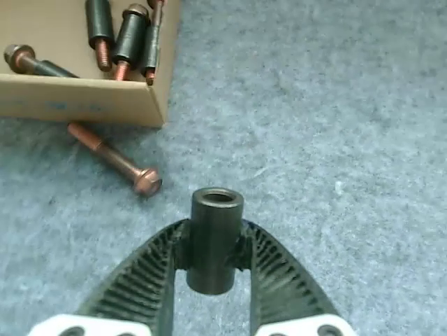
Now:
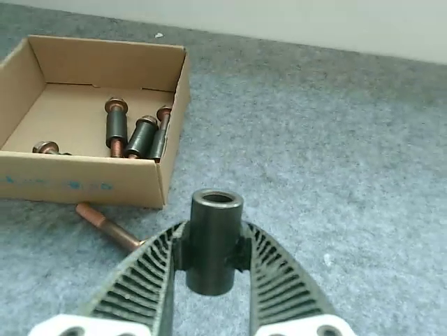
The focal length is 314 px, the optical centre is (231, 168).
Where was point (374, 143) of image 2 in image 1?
[415, 40]
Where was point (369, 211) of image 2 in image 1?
[393, 130]
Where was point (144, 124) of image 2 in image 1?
[133, 17]
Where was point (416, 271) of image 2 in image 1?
[430, 200]
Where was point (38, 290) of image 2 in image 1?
[45, 218]
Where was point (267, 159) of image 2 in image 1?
[282, 64]
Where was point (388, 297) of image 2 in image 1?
[395, 226]
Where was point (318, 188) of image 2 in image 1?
[339, 102]
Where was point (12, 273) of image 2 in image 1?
[16, 200]
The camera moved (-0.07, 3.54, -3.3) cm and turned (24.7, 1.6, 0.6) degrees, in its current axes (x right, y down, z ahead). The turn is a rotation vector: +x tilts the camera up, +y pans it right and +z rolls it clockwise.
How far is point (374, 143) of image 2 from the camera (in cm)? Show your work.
Same point in image 1: (415, 40)
Lens distortion: small
Corrected for the turn = (415, 40) rotated by (-24.7, -1.6, -0.6) degrees = (390, 181)
Shift in y = 181 - 143 = 38 px
Pixels from centre = 181 - 168 = 13 px
Depth = (focal length · move down - pixels from centre · move ahead) / shift = (314 · 3.54 - 13 · (-3.3)) / 38 = (1111.56 - (-42.9)) / 38 = 1154.46 / 38 = 30.4 cm
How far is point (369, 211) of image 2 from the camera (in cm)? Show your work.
Same point in image 1: (393, 130)
Lens distortion: small
Corrected for the turn = (393, 130) rotated by (-24.7, -1.6, -0.6) degrees = (389, 267)
Shift in y = 267 - 211 = 56 px
Pixels from centre = 267 - 168 = 99 px
Depth = (focal length · move down - pixels from centre · move ahead) / shift = (314 · 3.54 - 99 · (-3.3)) / 56 = (1111.56 - (-326.7)) / 56 = 1438.26 / 56 = 25.7 cm
